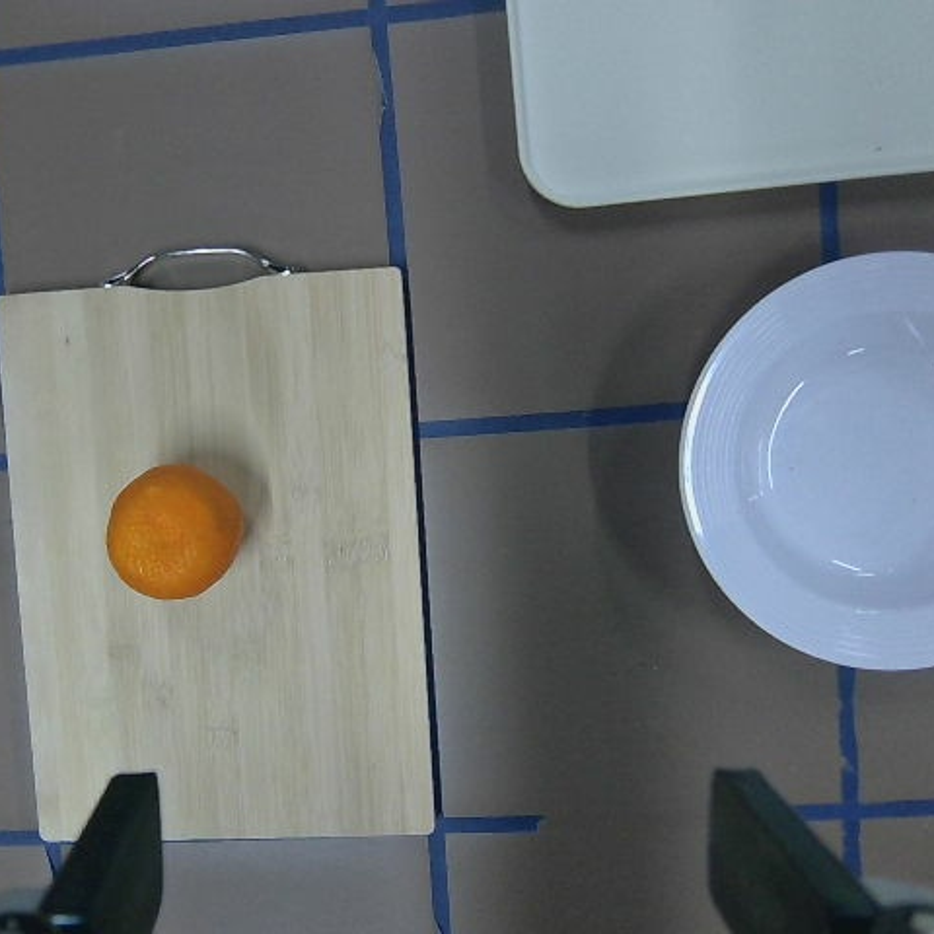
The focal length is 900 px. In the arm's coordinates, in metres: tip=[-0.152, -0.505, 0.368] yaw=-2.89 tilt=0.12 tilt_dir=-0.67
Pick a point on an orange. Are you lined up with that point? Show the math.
Orange: at (178, 524)
Going straight down, the gripper lands at: (429, 552)
Error right in the picture ≈ -0.130 m
Error up in the picture ≈ 0.026 m
Picture right, in the arm's axes = (cos(yaw), sin(yaw)) = (cos(-2.89), sin(-2.89)) = (-0.969, -0.249)
Picture up, in the arm's axes = (-sin(yaw), cos(yaw)) = (0.249, -0.969)
Move = error right * picture right + error up * picture up = -0.130 * (-0.969, -0.249) + 0.026 * (0.249, -0.969) = (0.132, 0.007) m
Target = tip + move = (-0.152, -0.505) + (0.132, 0.007) = (-0.020, -0.498) m
Distance to move = sqrt(0.132^2 + 0.007^2) = 0.132 m
Lined up (within 0.02 m)? 0.132 >= 0.02, so no
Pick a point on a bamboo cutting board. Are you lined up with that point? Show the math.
Bamboo cutting board: at (267, 691)
Going straight down, the gripper lands at: (429, 552)
Error right in the picture ≈ -0.098 m
Error up in the picture ≈ -0.081 m
Picture right, in the arm's axes = (cos(yaw), sin(yaw)) = (cos(-2.89), sin(-2.89)) = (-0.969, -0.249)
Picture up, in the arm's axes = (-sin(yaw), cos(yaw)) = (0.249, -0.969)
Move = error right * picture right + error up * picture up = -0.098 * (-0.969, -0.249) + (-0.081) * (0.249, -0.969) = (0.075, 0.103) m
Target = tip + move = (-0.152, -0.505) + (0.075, 0.103) = (-0.077, -0.402) m
Distance to move = sqrt(0.075^2 + 0.103^2) = 0.127 m
Lined up (within 0.02 m)? 0.127 >= 0.02, so no
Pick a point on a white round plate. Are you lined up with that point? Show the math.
White round plate: at (829, 419)
Going straight down, the gripper lands at: (429, 552)
Error right in the picture ≈ 0.224 m
Error up in the picture ≈ 0.073 m
Picture right, in the arm's axes = (cos(yaw), sin(yaw)) = (cos(-2.89), sin(-2.89)) = (-0.969, -0.249)
Picture up, in the arm's axes = (-sin(yaw), cos(yaw)) = (0.249, -0.969)
Move = error right * picture right + error up * picture up = 0.224 * (-0.969, -0.249) + 0.073 * (0.249, -0.969) = (-0.199, -0.127) m
Target = tip + move = (-0.152, -0.505) + (-0.199, -0.127) = (-0.351, -0.632) m
Distance to move = sqrt((-0.199)^2 + (-0.127)^2) = 0.236 m
Lined up (within 0.02 m)? 0.236 >= 0.02, so no
